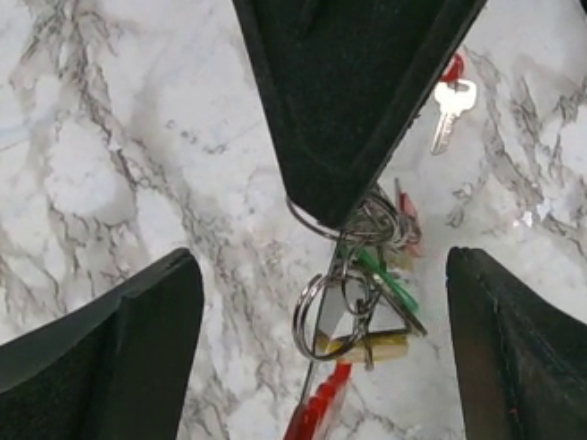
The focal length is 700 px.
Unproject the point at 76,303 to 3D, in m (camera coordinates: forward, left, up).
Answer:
(0.415, 0.123, -0.047)

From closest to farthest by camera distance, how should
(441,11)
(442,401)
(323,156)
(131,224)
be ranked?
(441,11), (323,156), (442,401), (131,224)

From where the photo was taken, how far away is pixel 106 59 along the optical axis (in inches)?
18.33

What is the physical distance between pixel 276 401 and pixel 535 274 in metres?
0.157

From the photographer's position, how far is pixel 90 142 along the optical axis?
447mm

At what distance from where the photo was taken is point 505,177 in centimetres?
39.9

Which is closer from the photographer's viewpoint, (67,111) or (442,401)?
(442,401)

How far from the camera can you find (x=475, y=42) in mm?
430

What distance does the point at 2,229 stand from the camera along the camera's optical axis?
0.437 metres

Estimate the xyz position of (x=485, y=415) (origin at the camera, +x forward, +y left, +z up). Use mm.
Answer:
(111, -31, -31)

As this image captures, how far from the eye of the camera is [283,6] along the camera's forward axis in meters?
0.118

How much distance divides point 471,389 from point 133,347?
0.059 meters

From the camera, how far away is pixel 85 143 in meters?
0.448

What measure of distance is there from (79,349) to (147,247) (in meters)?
0.331

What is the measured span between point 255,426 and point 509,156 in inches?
8.19

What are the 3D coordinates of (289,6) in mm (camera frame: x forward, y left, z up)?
(118, 1, 36)

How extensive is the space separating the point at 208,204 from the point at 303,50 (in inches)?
12.09

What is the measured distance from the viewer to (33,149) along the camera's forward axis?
0.452 meters

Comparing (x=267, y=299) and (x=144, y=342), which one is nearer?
(x=144, y=342)

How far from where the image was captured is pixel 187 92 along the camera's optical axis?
17.66 inches

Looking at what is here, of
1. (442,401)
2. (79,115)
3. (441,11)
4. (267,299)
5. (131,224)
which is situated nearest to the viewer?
(441,11)

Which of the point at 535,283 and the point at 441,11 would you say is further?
the point at 535,283

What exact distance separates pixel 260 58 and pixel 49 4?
0.415 metres
